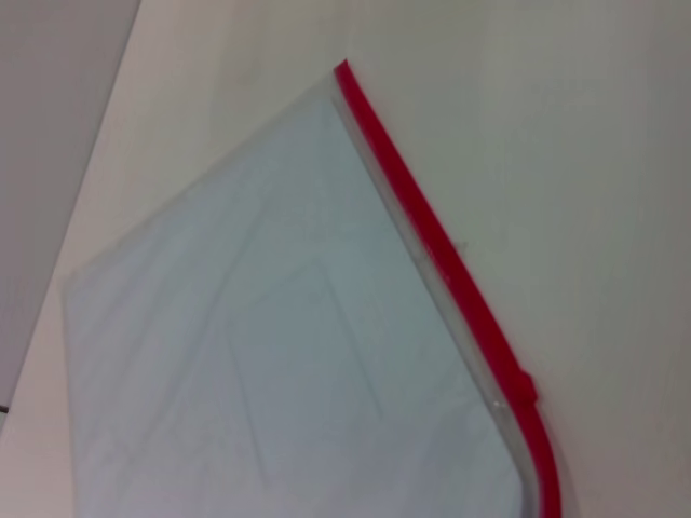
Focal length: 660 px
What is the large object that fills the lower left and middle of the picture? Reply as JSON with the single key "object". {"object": "translucent pouch"}
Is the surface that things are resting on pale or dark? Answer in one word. Pale
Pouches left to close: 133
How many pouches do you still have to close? 133 pouches
I'd like to know how much farther the spot at (98, 101) is than the small red bump @ (526, 385) from where the camera is. The spot at (98, 101) is farther by 0.312 m.
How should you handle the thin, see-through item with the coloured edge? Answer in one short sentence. Grip it gently by its edge so the thin plastic doesn't tear or crease.
I want to know how far the zipper @ (443, 253) is from the camera. It's roughly 0.298 m from the lens.
Could you check which is nearer to the camera, the bag @ (270, 357) or the spot at (488, 425)? The spot at (488, 425) is closest.
